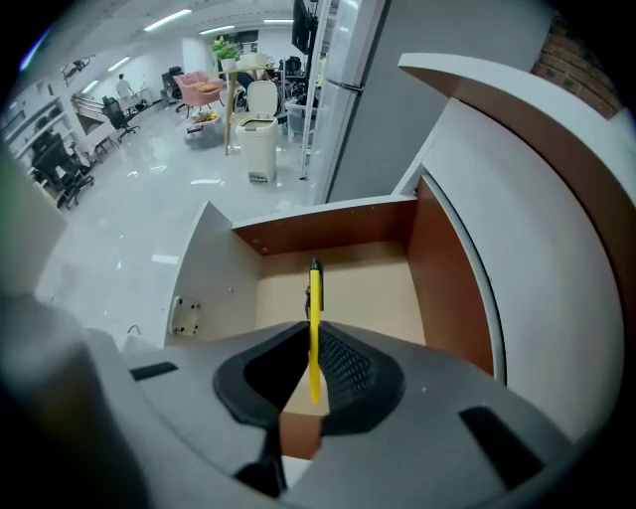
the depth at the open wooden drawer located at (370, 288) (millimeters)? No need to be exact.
234
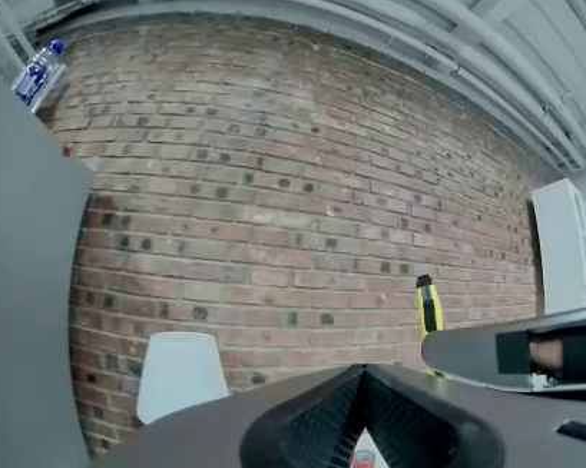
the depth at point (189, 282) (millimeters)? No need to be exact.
612
